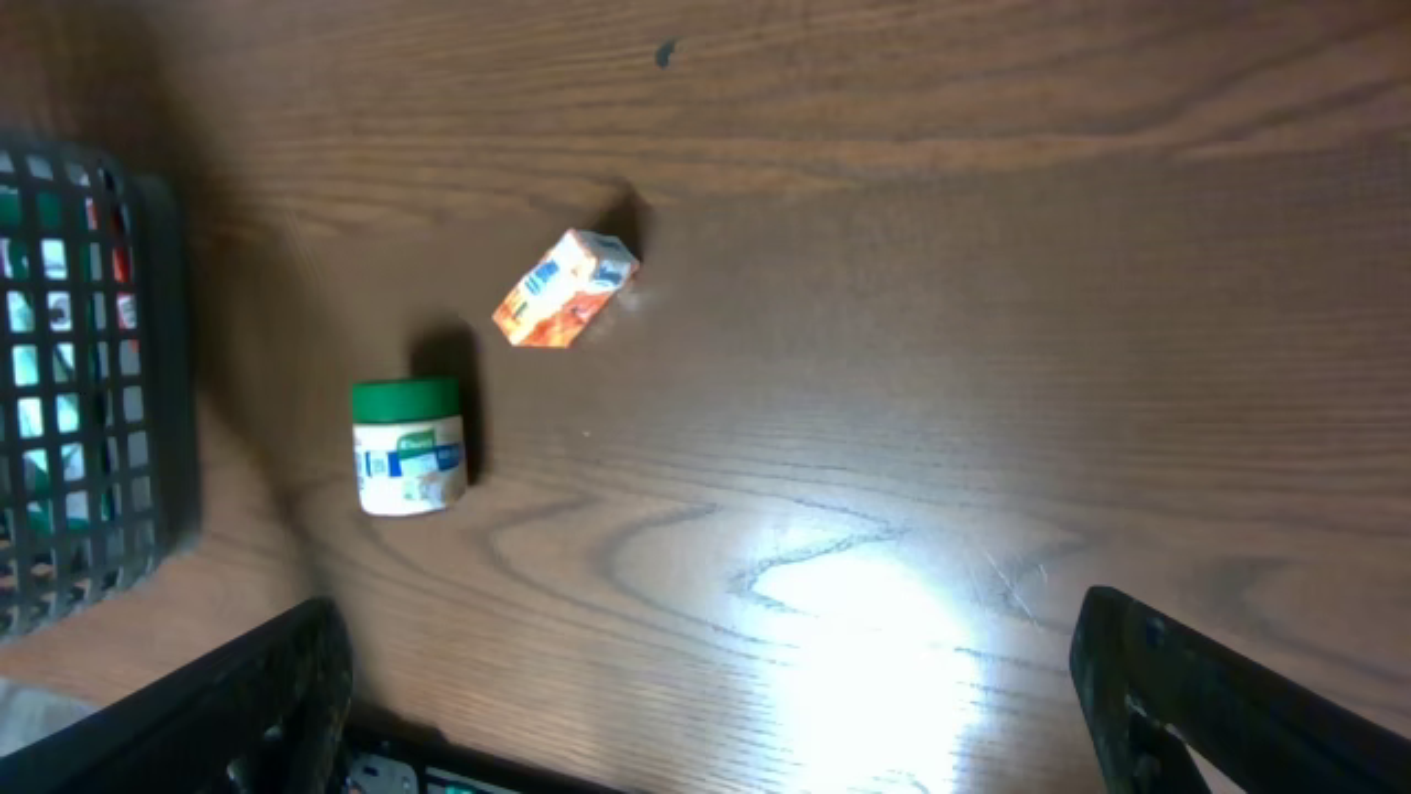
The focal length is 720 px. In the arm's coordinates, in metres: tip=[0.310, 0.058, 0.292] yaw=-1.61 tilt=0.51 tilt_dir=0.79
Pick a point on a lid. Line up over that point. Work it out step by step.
Lid: at (424, 398)
Where the gripper would land: (924, 412)
Error right in the picture: about -0.297 m
Error up in the picture: about -0.001 m
Picture right, in the arm's axes = (cos(yaw), sin(yaw)) = (cos(-1.61), sin(-1.61)) = (-0.039, -0.999)
Picture up, in the arm's axes = (-sin(yaw), cos(yaw)) = (0.999, -0.039)
Move = error right * picture right + error up * picture up = -0.297 * (-0.039, -0.999) + (-0.001) * (0.999, -0.039) = (0.011, 0.297) m
Goal = tip + move = (0.310, 0.058) + (0.011, 0.297) = (0.321, 0.355) m
Distance to move = sqrt(0.011^2 + 0.297^2) = 0.297 m
Already lined up (within 0.02 m)? 0.297 >= 0.02, so no
